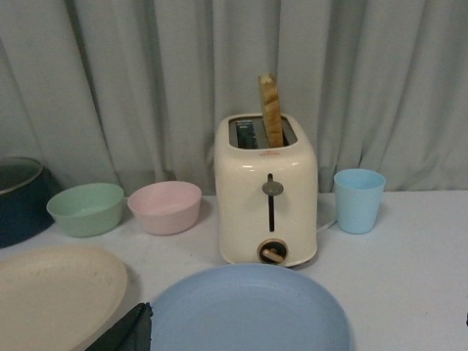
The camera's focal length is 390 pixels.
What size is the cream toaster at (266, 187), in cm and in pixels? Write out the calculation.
Actual size ~ 17.5 cm
Endpoints: (266, 133), (266, 262)
Size in the image = 262 - 133 = 129 px
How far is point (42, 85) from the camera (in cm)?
59.5
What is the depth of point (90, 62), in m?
0.60
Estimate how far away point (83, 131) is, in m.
0.64
